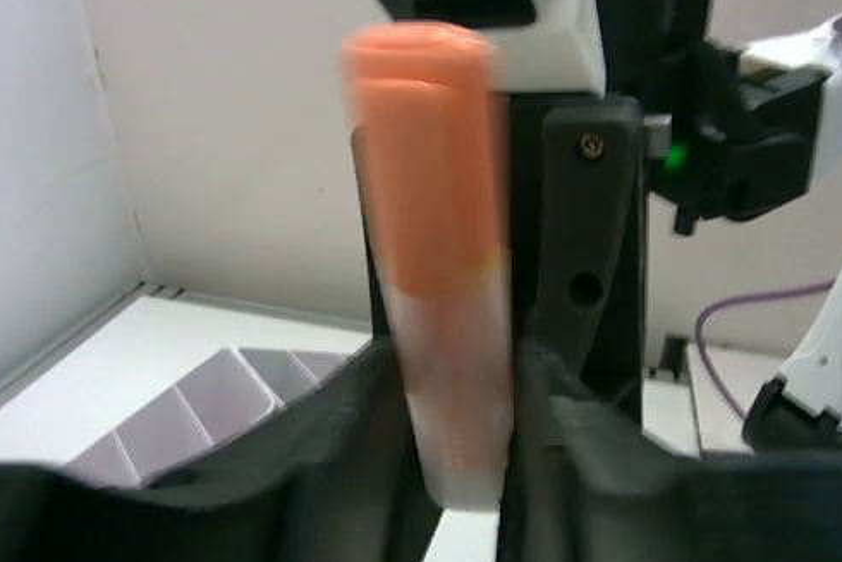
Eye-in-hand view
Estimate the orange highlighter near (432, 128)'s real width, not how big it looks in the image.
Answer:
2.4 cm
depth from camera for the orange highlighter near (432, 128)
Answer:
10.5 cm
